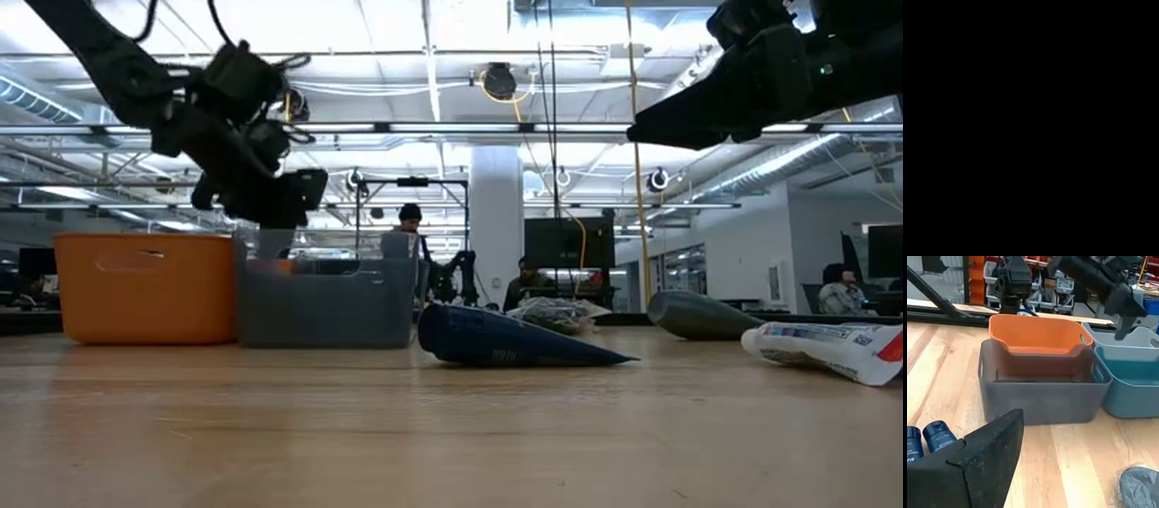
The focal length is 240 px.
Q: What's the approach distance from the fingertips to the dark grey puff near column 1149, row 486?
A: About 4.9 inches.
Q: Does reaching the dark grey puff near column 1149, row 486 mean moving the hand left or right?
A: Right.
Q: In the wrist camera's image, what's the vertical gap between the dark grey puff near column 1149, row 486 and the gripper's pointing direction?
A: Down 6.6 inches.
